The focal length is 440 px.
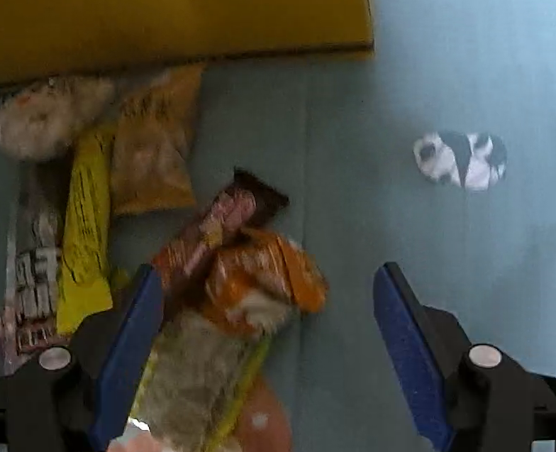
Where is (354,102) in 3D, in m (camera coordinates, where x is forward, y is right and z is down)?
(0.240, 0.044, -0.070)

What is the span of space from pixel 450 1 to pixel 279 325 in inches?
8.80

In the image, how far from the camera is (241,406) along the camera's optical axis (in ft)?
0.661

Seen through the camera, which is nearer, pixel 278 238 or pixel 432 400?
pixel 432 400

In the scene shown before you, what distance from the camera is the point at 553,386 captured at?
0.240 feet

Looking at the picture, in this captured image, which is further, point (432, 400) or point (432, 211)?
point (432, 211)

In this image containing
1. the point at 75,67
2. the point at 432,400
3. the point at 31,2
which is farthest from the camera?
the point at 75,67

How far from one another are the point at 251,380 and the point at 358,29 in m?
0.190

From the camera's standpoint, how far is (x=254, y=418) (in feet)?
0.658

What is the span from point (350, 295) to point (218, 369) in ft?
0.239

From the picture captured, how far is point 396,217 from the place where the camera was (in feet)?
0.709

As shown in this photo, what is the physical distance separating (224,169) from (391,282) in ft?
0.526

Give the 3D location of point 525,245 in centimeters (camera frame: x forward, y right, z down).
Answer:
(19.3, 12.2, 1.3)

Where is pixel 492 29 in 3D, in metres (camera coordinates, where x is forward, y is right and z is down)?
(0.228, 0.135, -0.117)

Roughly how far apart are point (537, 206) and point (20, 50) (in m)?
0.345

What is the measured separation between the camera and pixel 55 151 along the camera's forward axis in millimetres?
239

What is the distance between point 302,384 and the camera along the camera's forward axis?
0.203 meters

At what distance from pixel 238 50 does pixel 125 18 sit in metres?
0.072

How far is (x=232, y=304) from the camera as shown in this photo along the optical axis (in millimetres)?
195

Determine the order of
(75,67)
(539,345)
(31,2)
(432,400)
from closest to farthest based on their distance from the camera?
(432,400) < (539,345) < (31,2) < (75,67)

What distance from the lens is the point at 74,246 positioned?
0.702 feet

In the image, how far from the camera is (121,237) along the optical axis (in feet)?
0.828
